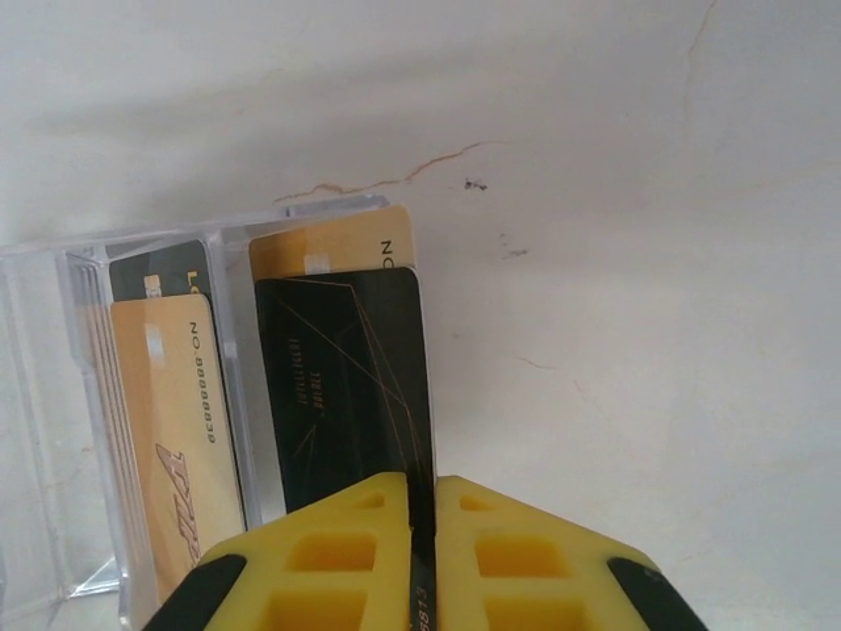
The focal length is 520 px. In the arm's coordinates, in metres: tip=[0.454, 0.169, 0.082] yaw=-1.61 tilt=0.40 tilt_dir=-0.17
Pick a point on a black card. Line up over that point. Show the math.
Black card: at (344, 381)
Where the gripper would land: (413, 413)
Gap right in the picture ≈ -0.015 m
Gap up in the picture ≈ 0.021 m
Picture right, in the arm's axes = (cos(yaw), sin(yaw)) = (cos(-1.61), sin(-1.61)) = (-0.039, -0.999)
Picture up, in the arm's axes = (-sin(yaw), cos(yaw)) = (0.999, -0.039)
Move = gap right × picture right + gap up × picture up = -0.015 × (-0.039, -0.999) + 0.021 × (0.999, -0.039) = (0.022, 0.014) m
Target = tip + move = (0.454, 0.169) + (0.022, 0.014) = (0.476, 0.183) m
Distance to move = √(0.022² + 0.014²) = 0.026 m
Lined up already (within 0.02 m)? 0.026 ≥ 0.02, so no
